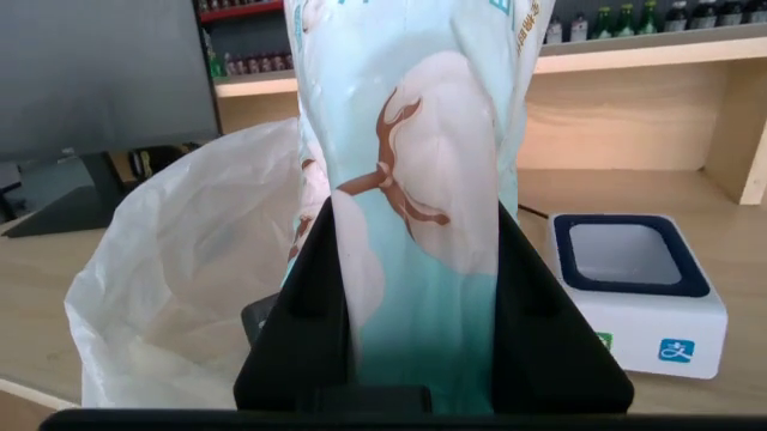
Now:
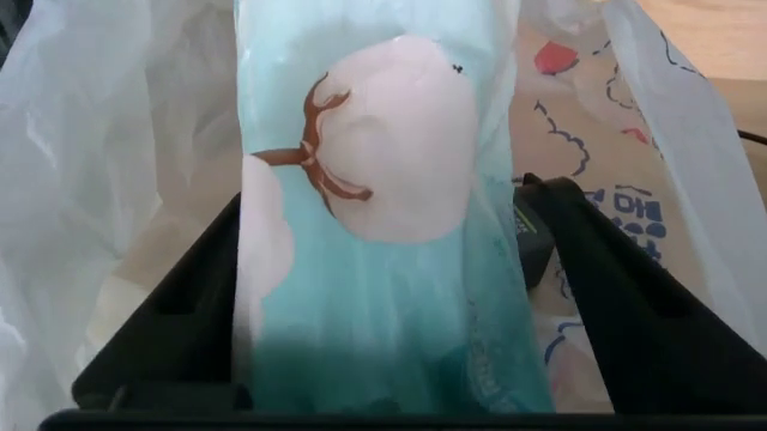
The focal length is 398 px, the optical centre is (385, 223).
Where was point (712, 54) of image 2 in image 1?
[568, 160]
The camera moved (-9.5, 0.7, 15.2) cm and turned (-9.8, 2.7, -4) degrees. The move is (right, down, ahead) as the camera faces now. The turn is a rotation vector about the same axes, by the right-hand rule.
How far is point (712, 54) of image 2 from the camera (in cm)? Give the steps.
In image 1: (568, 160)
Lens distortion: small
Corrected for the turn = (568, 160) rotated by (9.8, -2.7, 4) degrees = (559, 103)
Disparity in x = 559 - 712 = -153 px
Pixels from centre = 559 - 385 = 174 px
Depth = (focal length * move right - pixels from centre * move ahead) / disparity = (398 * (-9.5) - 174 * 15.2) / (-153) = (-3781 - 2644.8) / (-153) = -6425.8 / (-153) = 42.0 cm
